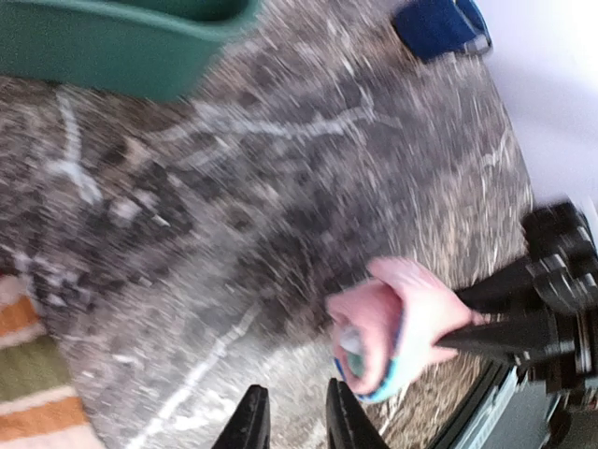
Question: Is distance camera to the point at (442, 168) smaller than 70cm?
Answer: Yes

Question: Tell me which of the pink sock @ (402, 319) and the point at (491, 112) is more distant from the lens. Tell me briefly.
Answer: The point at (491, 112) is farther.

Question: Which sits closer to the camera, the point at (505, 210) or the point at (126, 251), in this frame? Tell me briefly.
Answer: The point at (126, 251) is closest.

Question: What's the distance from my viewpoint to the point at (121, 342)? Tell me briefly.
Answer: Its depth is about 15.1cm.

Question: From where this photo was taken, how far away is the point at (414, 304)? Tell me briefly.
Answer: Depth: 13.5cm.

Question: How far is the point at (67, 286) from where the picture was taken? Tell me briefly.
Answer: About 14.1cm.

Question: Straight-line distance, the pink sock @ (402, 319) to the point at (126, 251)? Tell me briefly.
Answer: That's roughly 14.5cm.

